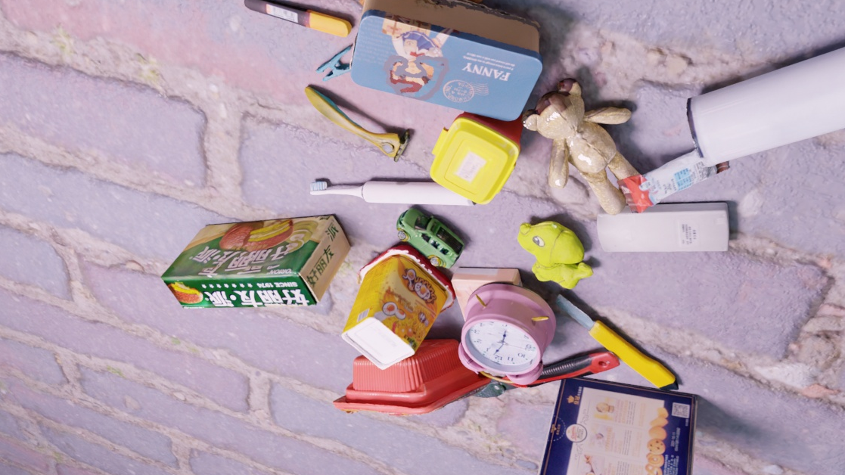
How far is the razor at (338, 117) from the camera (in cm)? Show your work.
Edge pixels: (306, 86), (405, 148)
Actual size across the line of sight ≈ 13.3 cm
Apparent size = √((405 − 306)² + (148 − 86)²) = 117 px
Focal length ≈ 690 px
Distance = focal length × actual size / apparent size = 690 × 13.3 / 117 = 78.4 cm
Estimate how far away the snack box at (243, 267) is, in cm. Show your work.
Edge pixels: (163, 273), (345, 257)
Actual size across the line of sight ≈ 24.7 cm
Apparent size = √((345 − 163)² + (273 − 257)²) = 183 px
Distance = focal length × actual size / apparent size = 690 × 24.7 / 183 = 93.1 cm
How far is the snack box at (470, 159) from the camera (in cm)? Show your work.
Edge pixels: (432, 152), (519, 152)
Actual size across the line of sight ≈ 9.0 cm
Apparent size = 519 − 432 = 87 px
Distance = focal length × actual size / apparent size = 690 × 9.0 / 87 = 71.4 cm
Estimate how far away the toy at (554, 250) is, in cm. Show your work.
Edge pixels: (540, 222), (572, 288)
Actual size across the line of sight ≈ 8.6 cm
Apparent size = √((572 − 540)² + (288 − 222)²) = 73 px
Distance = focal length × actual size / apparent size = 690 × 8.6 / 73 = 81.3 cm
